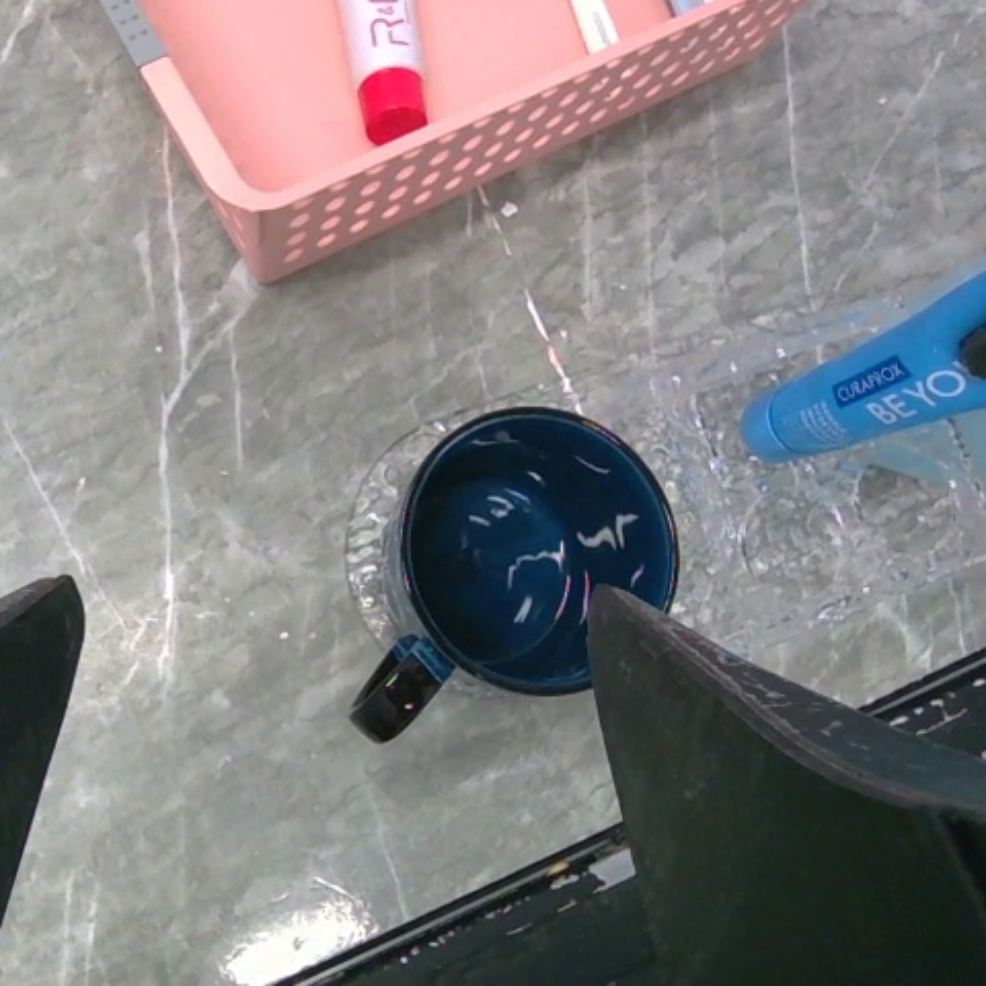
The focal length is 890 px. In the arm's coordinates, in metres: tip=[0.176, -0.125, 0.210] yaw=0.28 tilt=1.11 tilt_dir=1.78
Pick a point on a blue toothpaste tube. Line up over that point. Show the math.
Blue toothpaste tube: pixel (898, 385)
Going straight down, the gripper lands at: (274, 654)
Offset right in the picture: about 0.179 m
Offset up in the picture: about 0.077 m
Picture right, in the arm's axes = (cos(yaw), sin(yaw)) = (cos(0.28), sin(0.28)) = (0.961, 0.276)
Picture up, in the arm's axes = (-sin(yaw), cos(yaw)) = (-0.276, 0.961)
Move = offset right * picture right + offset up * picture up = 0.179 * (0.961, 0.276) + 0.077 * (-0.276, 0.961) = (0.151, 0.123) m
Target = tip + move = (0.176, -0.125) + (0.151, 0.123) = (0.327, -0.002) m
Distance to move = sqrt(0.151^2 + 0.123^2) = 0.195 m
Already lined up (within 0.02 m)? 0.195 >= 0.02, so no
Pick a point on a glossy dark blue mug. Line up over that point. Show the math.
Glossy dark blue mug: pixel (531, 524)
Going straight down, the gripper lands at: (274, 654)
Offset right in the picture: about 0.095 m
Offset up in the picture: about 0.050 m
Picture right, in the arm's axes = (cos(yaw), sin(yaw)) = (cos(0.28), sin(0.28)) = (0.961, 0.276)
Picture up, in the arm's axes = (-sin(yaw), cos(yaw)) = (-0.276, 0.961)
Move = offset right * picture right + offset up * picture up = 0.095 * (0.961, 0.276) + 0.050 * (-0.276, 0.961) = (0.077, 0.074) m
Target = tip + move = (0.176, -0.125) + (0.077, 0.074) = (0.253, -0.051) m
Distance to move = sqrt(0.077^2 + 0.074^2) = 0.107 m
Already lined up (within 0.02 m)? 0.107 >= 0.02, so no
